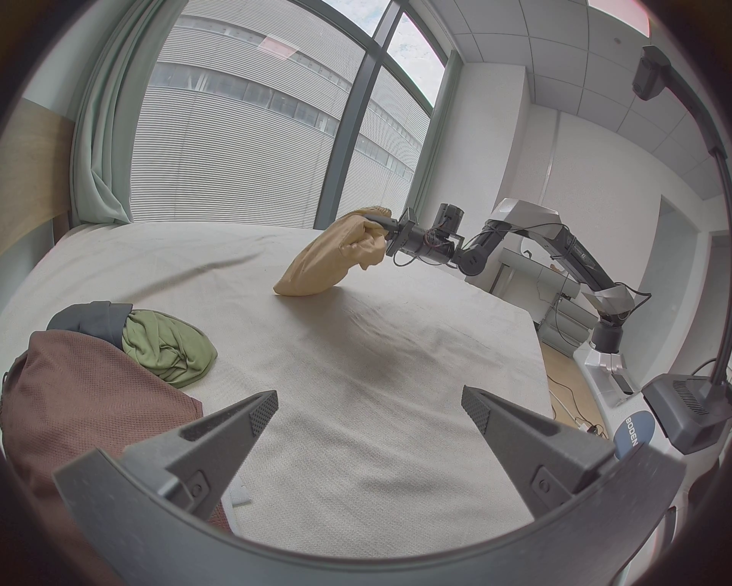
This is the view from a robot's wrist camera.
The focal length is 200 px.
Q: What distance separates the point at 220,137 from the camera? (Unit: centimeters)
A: The depth is 71.4 cm.
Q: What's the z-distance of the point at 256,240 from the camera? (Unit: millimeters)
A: Estimated at 726 mm.
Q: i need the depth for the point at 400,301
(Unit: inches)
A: Roughly 22.3 in.
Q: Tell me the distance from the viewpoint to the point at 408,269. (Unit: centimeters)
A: The point at 408,269 sits about 94.7 cm away.
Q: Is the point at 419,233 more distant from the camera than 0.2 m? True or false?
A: True
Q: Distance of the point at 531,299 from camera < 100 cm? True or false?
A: False
